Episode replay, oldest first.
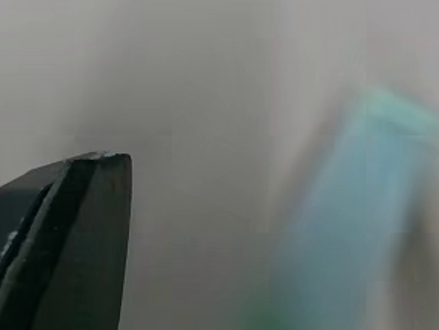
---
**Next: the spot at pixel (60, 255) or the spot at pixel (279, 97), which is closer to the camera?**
spot at pixel (60, 255)

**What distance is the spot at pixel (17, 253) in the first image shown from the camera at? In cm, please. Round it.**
7

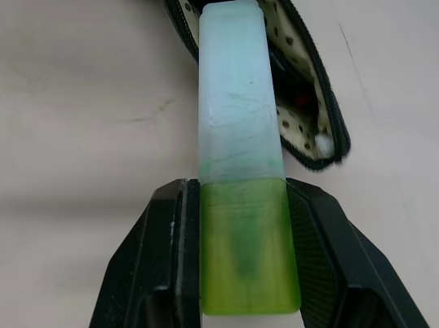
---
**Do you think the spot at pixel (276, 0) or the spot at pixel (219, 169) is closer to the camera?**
spot at pixel (219, 169)

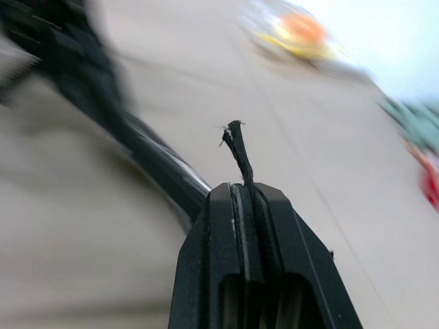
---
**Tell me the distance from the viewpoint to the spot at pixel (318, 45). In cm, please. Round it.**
56

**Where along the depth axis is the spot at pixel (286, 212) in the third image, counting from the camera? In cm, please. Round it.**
7

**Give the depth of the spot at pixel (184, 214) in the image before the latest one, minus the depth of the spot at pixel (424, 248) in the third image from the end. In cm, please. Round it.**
-7

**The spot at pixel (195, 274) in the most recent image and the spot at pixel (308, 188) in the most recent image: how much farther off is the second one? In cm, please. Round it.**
26

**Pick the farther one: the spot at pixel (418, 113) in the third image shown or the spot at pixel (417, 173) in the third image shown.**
spot at pixel (418, 113) in the third image shown

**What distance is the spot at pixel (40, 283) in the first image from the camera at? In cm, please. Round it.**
6

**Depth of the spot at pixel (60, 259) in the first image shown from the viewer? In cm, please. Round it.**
7

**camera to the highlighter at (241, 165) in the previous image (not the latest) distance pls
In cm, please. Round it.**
9

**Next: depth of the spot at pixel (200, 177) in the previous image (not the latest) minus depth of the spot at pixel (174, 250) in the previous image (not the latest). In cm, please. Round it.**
3

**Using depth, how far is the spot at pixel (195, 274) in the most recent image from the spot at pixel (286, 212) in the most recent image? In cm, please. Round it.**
3

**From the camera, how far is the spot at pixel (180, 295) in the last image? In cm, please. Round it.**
6

